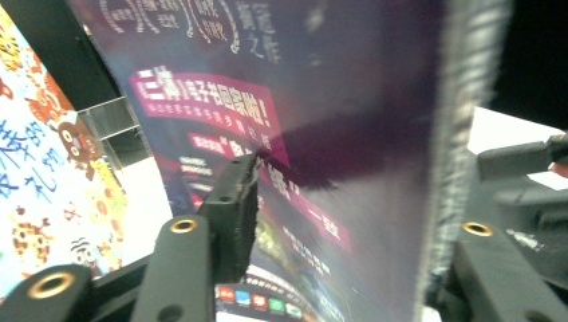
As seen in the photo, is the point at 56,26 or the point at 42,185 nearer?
the point at 42,185

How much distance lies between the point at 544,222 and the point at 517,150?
0.191ft

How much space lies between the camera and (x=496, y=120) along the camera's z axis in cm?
43.7

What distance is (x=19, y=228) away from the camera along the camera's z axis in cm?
18.6

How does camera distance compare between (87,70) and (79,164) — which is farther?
(87,70)

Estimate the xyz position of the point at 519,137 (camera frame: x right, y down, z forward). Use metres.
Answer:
(0.324, -0.032, 0.396)

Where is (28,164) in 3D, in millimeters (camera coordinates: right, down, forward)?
(-192, 2, 217)

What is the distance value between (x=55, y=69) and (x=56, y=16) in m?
0.259

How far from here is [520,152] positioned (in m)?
0.189

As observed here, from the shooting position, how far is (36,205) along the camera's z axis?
0.685 ft

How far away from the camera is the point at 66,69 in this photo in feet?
4.514

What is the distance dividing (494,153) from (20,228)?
12.53 inches

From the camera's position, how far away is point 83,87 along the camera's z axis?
142.2cm

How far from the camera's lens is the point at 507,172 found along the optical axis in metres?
0.197

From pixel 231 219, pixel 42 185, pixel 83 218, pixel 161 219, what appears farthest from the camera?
pixel 161 219

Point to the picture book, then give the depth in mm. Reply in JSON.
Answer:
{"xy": [40, 167], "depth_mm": 230}

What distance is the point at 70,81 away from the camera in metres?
1.412

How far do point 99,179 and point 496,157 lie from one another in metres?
0.372
